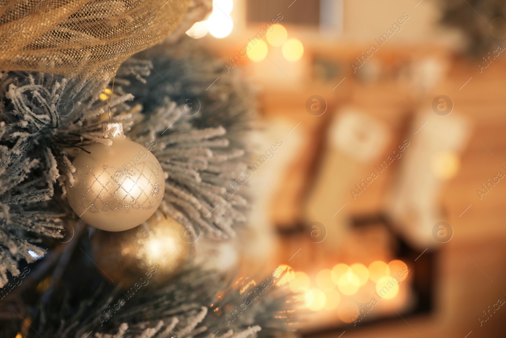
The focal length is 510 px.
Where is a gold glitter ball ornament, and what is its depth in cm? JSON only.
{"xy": [116, 183], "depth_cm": 32.4}
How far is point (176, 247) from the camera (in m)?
0.374
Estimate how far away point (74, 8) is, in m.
0.311
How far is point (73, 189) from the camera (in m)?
0.328
